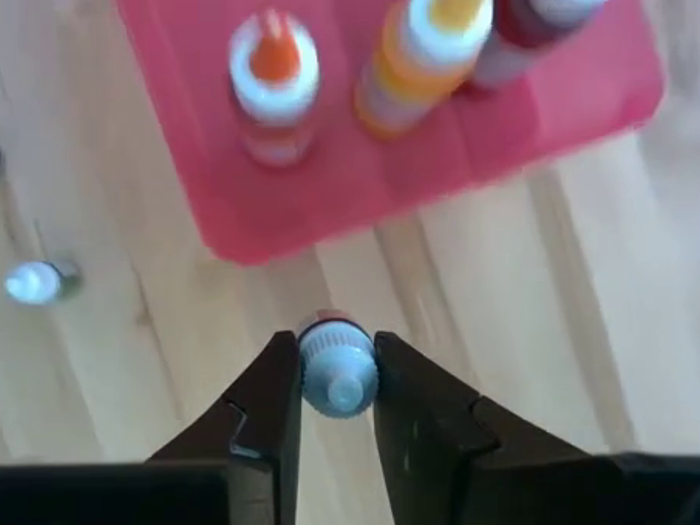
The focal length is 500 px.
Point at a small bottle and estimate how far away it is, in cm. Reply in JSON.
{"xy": [337, 366], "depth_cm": 9.5}
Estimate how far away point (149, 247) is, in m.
0.248
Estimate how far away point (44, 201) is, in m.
0.245
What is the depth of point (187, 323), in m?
0.250
